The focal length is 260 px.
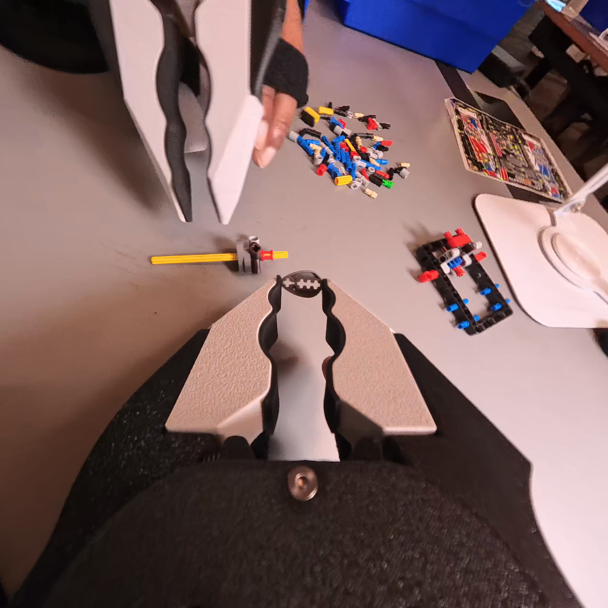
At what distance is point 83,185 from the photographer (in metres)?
0.174

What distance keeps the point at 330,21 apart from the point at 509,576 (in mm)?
607

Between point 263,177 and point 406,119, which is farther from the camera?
point 406,119

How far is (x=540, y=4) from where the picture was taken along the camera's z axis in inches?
54.49

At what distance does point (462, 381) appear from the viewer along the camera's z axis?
0.632 ft

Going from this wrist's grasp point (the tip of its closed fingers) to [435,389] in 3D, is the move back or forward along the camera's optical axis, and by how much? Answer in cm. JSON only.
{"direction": "back", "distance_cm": 8.0}

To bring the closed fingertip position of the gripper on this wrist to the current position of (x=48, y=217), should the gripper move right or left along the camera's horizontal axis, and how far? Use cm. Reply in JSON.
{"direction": "left", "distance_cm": 16.0}

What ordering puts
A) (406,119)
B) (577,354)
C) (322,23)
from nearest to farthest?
(577,354), (406,119), (322,23)

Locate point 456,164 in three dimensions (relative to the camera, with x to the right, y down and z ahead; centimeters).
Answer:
(19.4, -17.8, 32.5)

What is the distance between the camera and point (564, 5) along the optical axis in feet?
4.583

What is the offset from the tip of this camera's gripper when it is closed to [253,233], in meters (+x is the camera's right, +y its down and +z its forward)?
(-0.039, -0.040, 0.044)

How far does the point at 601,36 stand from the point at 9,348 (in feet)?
7.678

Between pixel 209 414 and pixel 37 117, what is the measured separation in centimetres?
26.6

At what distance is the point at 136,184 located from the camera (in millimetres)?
186

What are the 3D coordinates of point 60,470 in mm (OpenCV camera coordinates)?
(-110, 75, 115)

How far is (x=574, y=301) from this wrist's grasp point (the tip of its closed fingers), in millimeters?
304

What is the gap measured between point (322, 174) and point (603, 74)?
2.045m

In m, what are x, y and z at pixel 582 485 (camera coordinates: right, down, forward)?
(0.200, 0.130, 0.183)

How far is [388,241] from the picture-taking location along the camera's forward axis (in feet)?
0.767

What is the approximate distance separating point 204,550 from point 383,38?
2.068ft

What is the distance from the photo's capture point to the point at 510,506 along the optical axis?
50mm

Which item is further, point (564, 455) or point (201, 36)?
point (564, 455)

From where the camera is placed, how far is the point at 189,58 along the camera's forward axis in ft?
0.492

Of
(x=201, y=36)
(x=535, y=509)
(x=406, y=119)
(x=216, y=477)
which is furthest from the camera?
(x=406, y=119)

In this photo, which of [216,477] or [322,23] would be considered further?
[322,23]

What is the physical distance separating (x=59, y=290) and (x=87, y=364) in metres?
0.048

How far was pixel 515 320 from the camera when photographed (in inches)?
9.26
